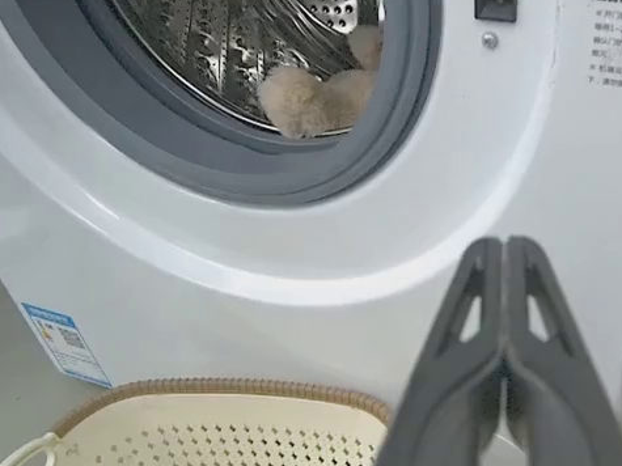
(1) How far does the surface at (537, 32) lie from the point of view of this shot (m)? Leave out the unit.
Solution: 0.335
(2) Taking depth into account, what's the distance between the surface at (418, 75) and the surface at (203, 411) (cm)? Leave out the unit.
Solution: 37.1
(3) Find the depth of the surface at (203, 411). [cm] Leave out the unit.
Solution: 61.2
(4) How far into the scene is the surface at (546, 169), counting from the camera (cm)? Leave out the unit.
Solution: 35.6
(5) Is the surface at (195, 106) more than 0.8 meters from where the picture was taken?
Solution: No
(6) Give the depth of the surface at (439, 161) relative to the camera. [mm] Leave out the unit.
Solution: 417
